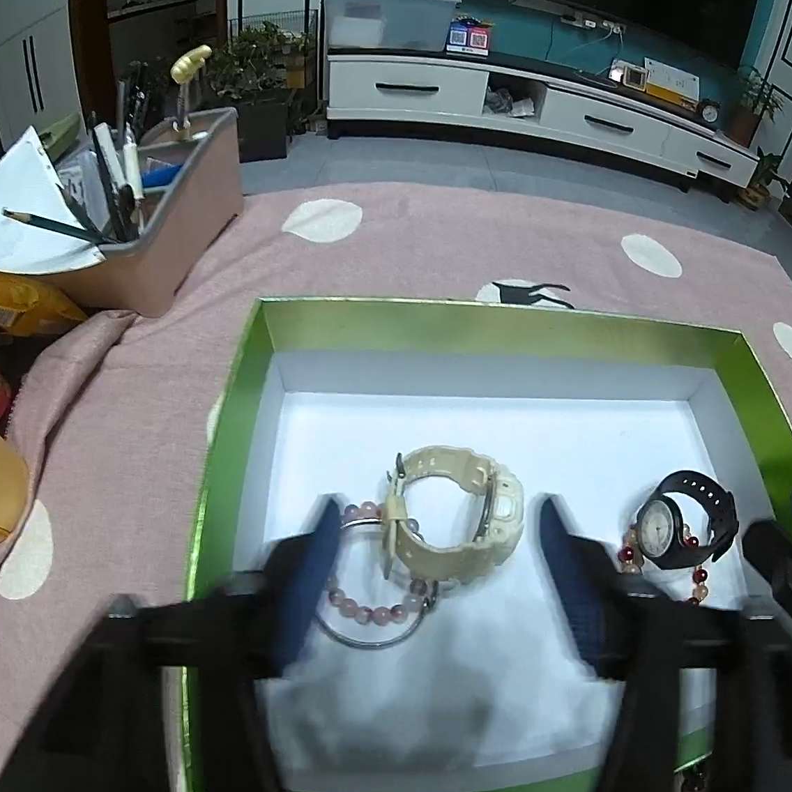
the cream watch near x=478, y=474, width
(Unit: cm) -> 5.7 cm
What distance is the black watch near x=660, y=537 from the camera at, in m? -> 0.189 m
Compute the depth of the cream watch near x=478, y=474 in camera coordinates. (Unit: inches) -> 8.1 in
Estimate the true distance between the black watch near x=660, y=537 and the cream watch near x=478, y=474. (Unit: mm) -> 101 mm
